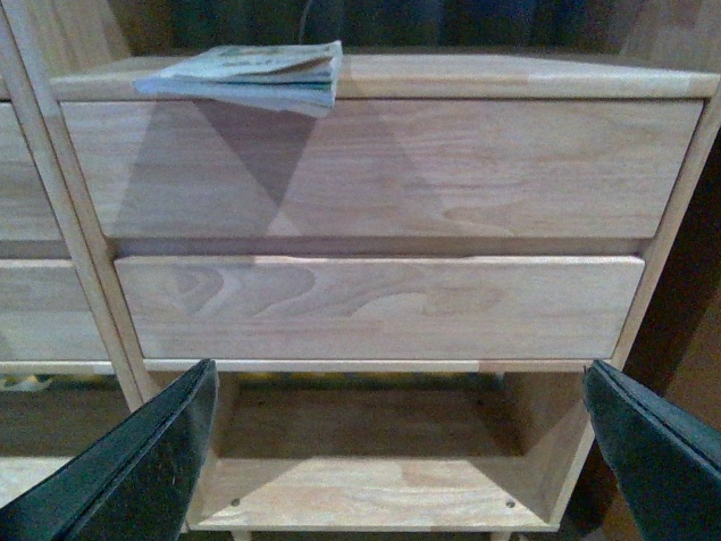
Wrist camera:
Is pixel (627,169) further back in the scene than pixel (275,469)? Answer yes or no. no
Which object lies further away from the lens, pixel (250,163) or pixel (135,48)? pixel (135,48)
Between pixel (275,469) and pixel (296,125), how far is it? 26.8 inches
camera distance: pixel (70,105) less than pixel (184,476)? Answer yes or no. no
